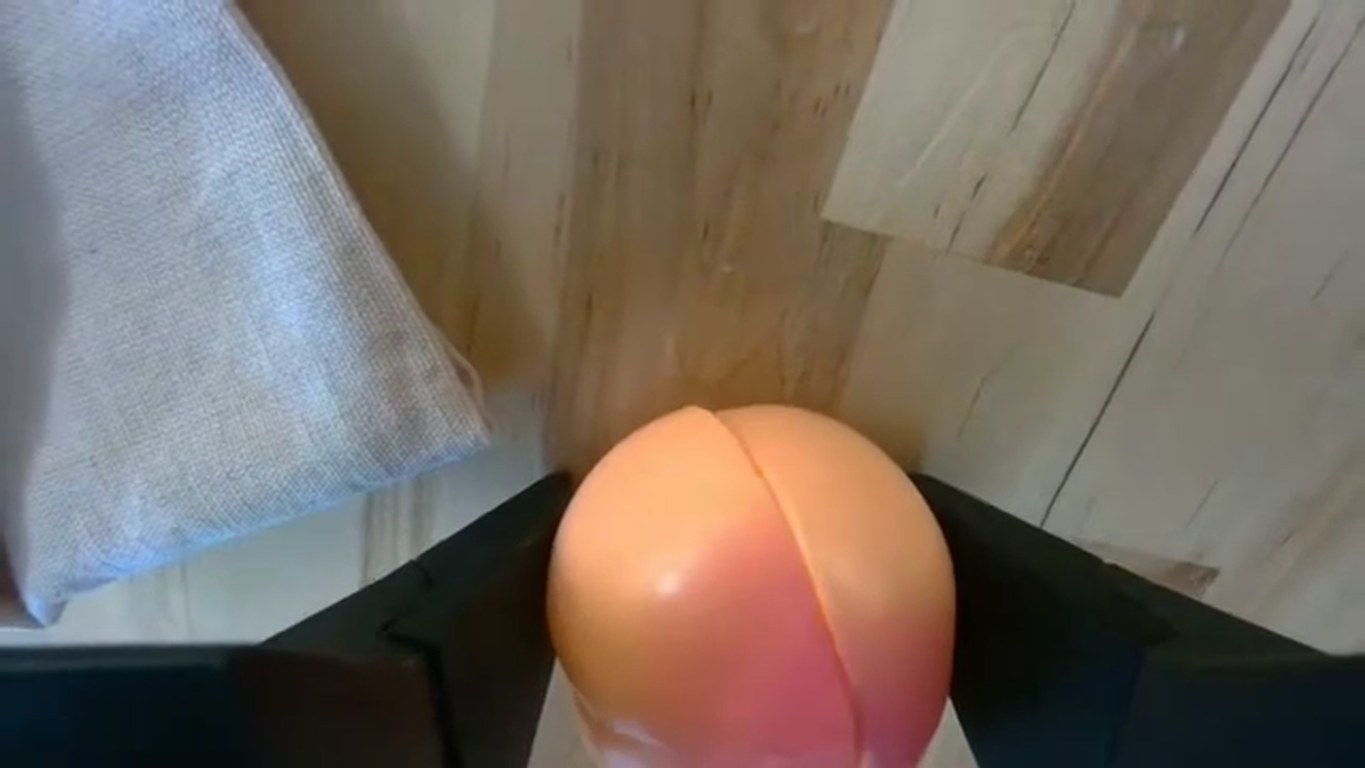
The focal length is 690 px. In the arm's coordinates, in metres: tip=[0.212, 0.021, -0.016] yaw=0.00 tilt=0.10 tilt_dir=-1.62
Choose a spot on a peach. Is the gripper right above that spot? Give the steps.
Peach: at (747, 587)
Spot straight below the gripper: (752, 513)
Offset right in the image ~ -0.003 m
Offset up in the image ~ 0.015 m (as if seen from straight overhead; perspective puts the point's pixel below the landing spot)
Image right, in the arm's axes = (cos(yaw), sin(yaw)) = (cos(0.00), sin(0.00)) = (1.000, 0.000)
Image up, in the arm's axes = (-sin(yaw), cos(yaw)) = (0.000, 1.000)
Move = offset right * image right + offset up * image up = -0.003 * (1.000, 0.000) + 0.015 * (0.000, 1.000) = (-0.003, 0.015) m
Target = tip + move = (0.212, 0.021) + (-0.003, 0.015) = (0.209, 0.036) m
Distance to move = sqrt((-0.003)**2 + 0.015**2) = 0.015 m
Lined up (within 0.02 m)? 0.015 < 0.02, so yes
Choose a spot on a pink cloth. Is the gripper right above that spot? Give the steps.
Pink cloth: at (193, 299)
Spot straight below the gripper: (752, 513)
Offset right in the image ~ -0.074 m
Offset up in the image ~ 0.038 m
Image right, in the arm's axes = (cos(yaw), sin(yaw)) = (cos(0.00), sin(0.00)) = (1.000, 0.000)
Image up, in the arm's axes = (-sin(yaw), cos(yaw)) = (0.000, 1.000)
Move = offset right * image right + offset up * image up = -0.074 * (1.000, 0.000) + 0.038 * (0.000, 1.000) = (-0.074, 0.038) m
Target = tip + move = (0.212, 0.021) + (-0.074, 0.038) = (0.138, 0.059) m
Distance to move = sqrt((-0.074)**2 + 0.038**2) = 0.083 m
Lined up (within 0.02 m)? 0.083 >= 0.02, so no
